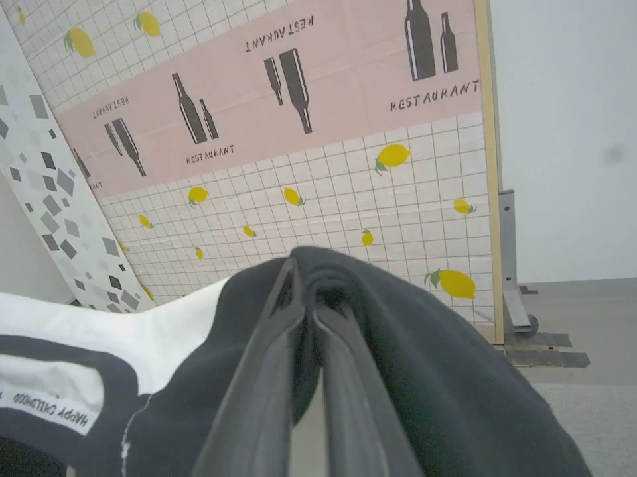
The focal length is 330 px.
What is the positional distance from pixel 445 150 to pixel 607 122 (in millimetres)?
392

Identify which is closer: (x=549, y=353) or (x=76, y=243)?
(x=549, y=353)

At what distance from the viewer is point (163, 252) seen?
1.154 metres

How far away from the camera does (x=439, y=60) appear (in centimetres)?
64.8

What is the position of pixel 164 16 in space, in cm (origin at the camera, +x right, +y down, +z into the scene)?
(-37.5, -54.5, 76.3)

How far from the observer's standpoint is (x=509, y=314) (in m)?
0.874

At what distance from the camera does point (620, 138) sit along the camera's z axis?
2.510ft

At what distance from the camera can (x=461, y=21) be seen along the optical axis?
1.998 feet

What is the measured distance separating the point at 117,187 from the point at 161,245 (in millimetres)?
247

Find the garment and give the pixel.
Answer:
[71, 324]

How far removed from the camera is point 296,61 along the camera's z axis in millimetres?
726

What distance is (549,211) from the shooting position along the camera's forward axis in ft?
2.895

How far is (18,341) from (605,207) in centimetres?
111.7

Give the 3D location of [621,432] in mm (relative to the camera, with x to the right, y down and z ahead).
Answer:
(297, 190, 323)

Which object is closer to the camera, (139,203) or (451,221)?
(451,221)

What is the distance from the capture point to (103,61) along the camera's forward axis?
867 mm

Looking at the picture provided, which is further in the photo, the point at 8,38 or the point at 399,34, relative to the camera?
the point at 8,38

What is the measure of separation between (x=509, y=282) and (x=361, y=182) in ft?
1.782
